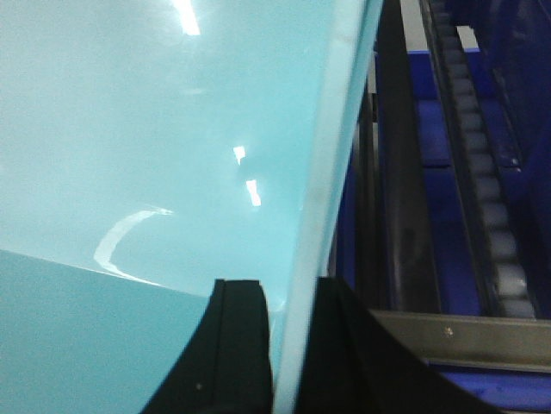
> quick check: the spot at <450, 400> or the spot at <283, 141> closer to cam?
It's the spot at <450, 400>.
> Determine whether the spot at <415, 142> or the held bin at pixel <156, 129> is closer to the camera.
The held bin at pixel <156, 129>, I think.
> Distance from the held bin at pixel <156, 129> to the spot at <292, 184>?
0.075 metres or so.
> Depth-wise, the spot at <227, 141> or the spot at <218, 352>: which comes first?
The spot at <218, 352> is in front.
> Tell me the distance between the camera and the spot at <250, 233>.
Roughly 0.235 metres.
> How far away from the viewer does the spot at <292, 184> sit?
Estimated at 0.217 metres.
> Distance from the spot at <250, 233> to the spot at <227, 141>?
Roughly 0.053 metres.
